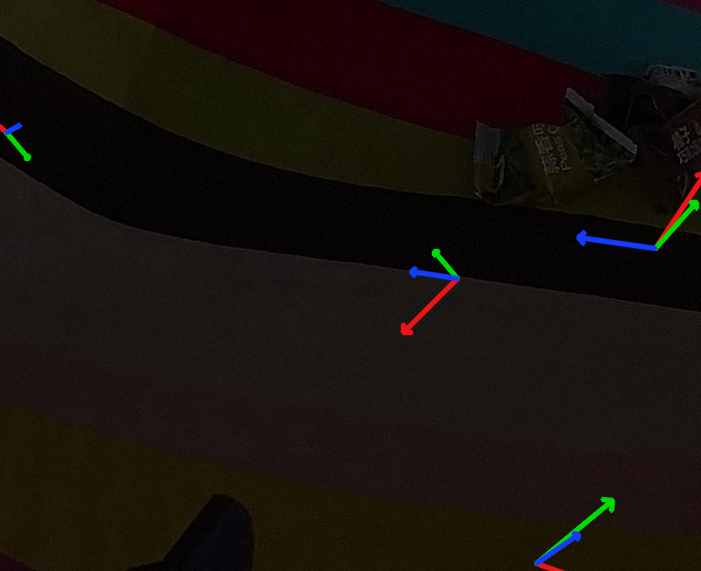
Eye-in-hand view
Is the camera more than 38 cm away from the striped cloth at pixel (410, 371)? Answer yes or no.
no
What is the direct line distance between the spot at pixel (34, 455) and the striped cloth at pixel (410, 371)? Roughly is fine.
approx. 12 cm
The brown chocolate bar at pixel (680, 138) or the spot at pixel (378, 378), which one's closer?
the spot at pixel (378, 378)
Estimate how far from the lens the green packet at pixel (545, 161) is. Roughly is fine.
approx. 22 cm
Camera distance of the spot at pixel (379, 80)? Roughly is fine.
approx. 27 cm
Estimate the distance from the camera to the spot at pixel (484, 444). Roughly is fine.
approx. 16 cm
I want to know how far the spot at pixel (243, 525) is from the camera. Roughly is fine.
approx. 11 cm
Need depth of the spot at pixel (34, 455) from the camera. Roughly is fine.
approx. 17 cm
